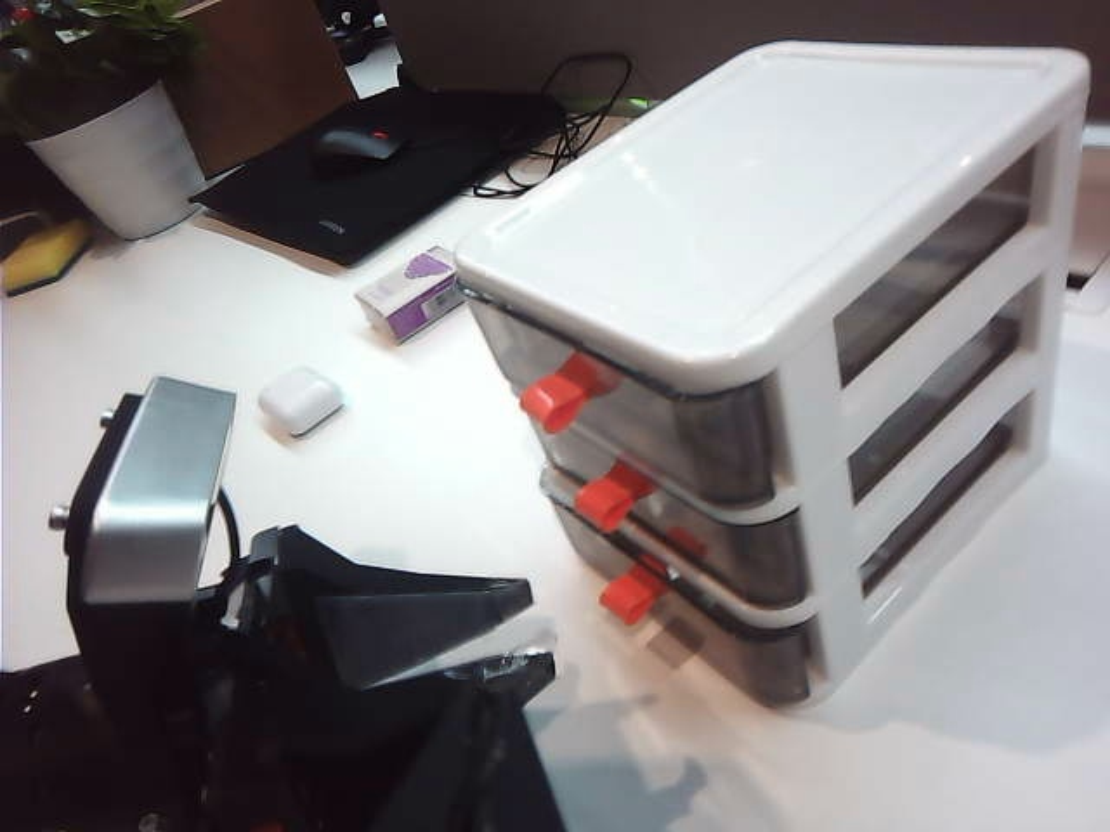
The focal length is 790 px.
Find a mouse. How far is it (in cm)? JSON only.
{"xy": [349, 143], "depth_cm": 78.1}
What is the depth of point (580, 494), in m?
0.279
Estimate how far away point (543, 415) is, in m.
0.240
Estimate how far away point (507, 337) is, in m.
0.266
